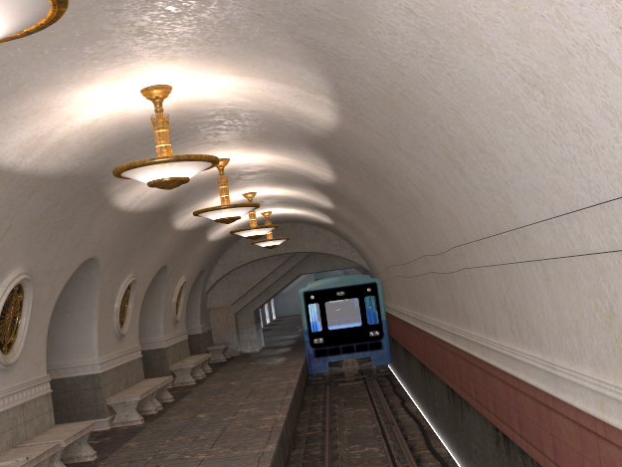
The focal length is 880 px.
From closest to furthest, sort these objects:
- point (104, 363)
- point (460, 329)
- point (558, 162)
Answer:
1. point (558, 162)
2. point (460, 329)
3. point (104, 363)

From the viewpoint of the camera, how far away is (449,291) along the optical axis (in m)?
10.8

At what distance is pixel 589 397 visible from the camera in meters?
5.38

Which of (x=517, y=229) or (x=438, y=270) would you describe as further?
(x=438, y=270)

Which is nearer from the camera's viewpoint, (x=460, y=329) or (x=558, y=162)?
(x=558, y=162)

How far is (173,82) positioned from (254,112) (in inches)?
59.7

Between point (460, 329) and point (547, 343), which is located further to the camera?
point (460, 329)

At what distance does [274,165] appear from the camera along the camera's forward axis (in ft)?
45.9

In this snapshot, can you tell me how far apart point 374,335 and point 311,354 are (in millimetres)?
1694

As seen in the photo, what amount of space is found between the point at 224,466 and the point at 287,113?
418 cm

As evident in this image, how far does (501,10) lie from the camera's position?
146 inches

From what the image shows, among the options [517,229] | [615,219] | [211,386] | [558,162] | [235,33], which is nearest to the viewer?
[615,219]

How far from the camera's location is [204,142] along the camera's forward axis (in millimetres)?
11584

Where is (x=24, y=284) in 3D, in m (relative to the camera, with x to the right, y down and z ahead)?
(-3.54, 0.62, 10.77)

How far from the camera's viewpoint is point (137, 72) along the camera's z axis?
770cm

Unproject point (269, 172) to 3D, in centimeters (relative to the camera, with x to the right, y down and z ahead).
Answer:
(-71, -102, 1496)

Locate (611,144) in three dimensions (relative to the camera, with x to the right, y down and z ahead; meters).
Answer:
(1.23, -0.36, 3.70)

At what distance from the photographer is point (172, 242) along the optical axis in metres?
18.7

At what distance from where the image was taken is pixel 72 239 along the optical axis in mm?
12023

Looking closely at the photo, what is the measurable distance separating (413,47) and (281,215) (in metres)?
19.4

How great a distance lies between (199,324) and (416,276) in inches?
545

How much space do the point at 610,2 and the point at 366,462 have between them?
505 inches

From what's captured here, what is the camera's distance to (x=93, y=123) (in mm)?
8902
